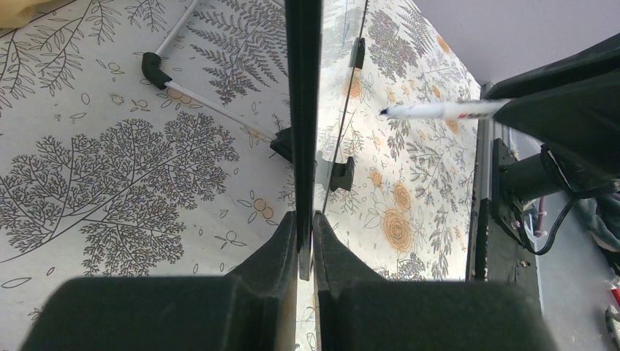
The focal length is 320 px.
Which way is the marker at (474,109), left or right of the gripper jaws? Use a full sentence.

Relative to the end effector, the marker falls on the right.

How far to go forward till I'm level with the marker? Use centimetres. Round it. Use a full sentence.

Along the gripper's pointing direction, the marker lies ahead of the fingertips by 5 cm.

